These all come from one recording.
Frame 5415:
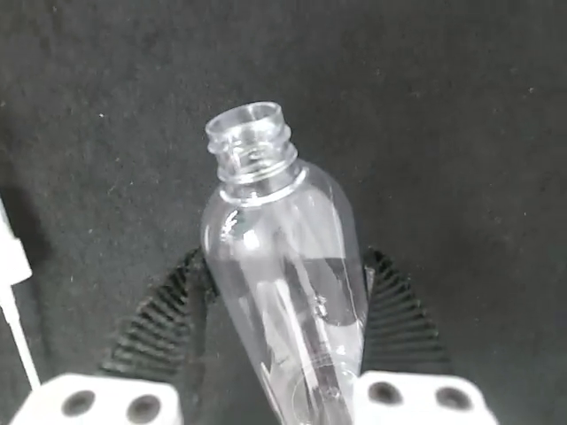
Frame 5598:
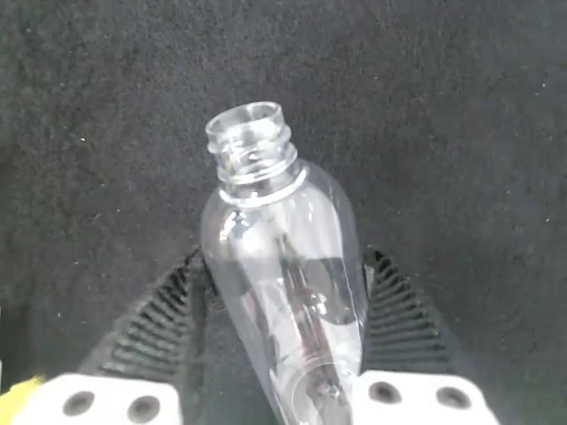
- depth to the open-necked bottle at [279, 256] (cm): 11.4
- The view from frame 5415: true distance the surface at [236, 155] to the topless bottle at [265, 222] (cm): 2.0
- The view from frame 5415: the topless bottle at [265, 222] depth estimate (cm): 11.1
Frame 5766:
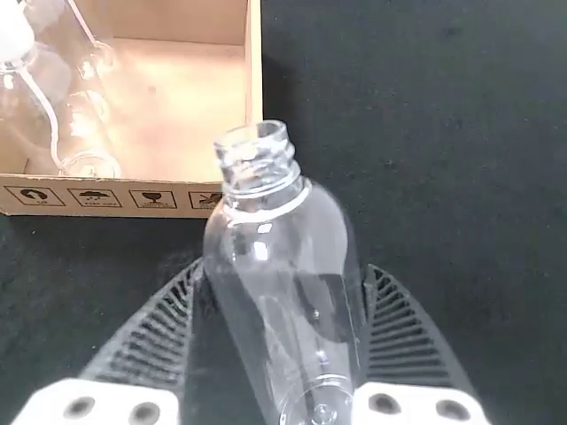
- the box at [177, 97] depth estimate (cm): 27.9
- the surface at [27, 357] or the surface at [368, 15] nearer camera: surface at [27, 357]
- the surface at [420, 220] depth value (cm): 25.2
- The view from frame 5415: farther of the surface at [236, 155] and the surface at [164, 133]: surface at [164, 133]
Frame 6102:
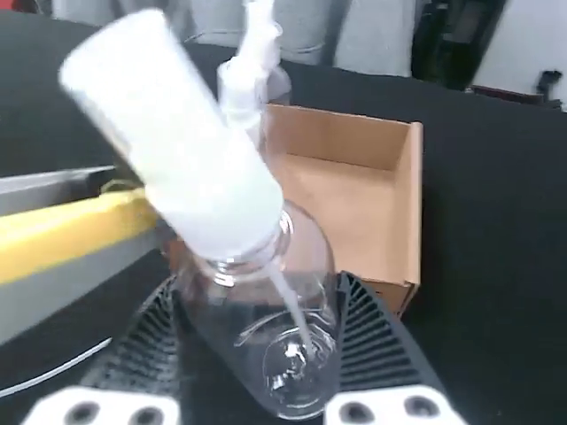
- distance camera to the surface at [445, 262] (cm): 27.7
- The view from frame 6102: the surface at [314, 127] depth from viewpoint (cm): 32.9
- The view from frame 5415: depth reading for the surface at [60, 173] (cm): 17.3
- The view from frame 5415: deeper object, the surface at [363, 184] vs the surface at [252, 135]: surface at [363, 184]
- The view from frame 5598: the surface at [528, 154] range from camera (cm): 16.3
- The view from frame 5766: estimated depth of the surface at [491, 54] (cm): 31.4
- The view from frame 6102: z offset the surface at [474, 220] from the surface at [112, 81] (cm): 23.7
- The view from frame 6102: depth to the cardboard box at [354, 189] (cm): 32.3
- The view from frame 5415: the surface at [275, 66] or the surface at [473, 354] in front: surface at [275, 66]
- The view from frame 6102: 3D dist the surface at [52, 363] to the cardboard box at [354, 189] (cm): 23.7
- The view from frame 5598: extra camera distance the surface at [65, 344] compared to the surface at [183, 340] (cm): 7.4
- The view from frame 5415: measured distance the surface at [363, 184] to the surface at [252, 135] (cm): 8.5
